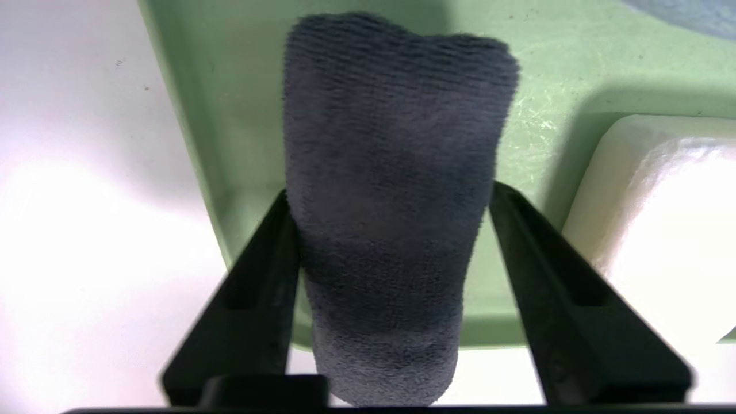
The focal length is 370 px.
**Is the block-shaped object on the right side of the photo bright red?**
No, the block-shaped object on the right is white.

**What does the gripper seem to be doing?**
It seems to be picking up or putting down a folded or rolled piece of cloth.

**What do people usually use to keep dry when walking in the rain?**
An umbrella or a raincoat

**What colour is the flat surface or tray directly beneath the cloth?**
It is light green.

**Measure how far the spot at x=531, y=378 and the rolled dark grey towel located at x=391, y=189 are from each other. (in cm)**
16.5

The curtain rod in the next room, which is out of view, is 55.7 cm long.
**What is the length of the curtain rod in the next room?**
55.7 cm

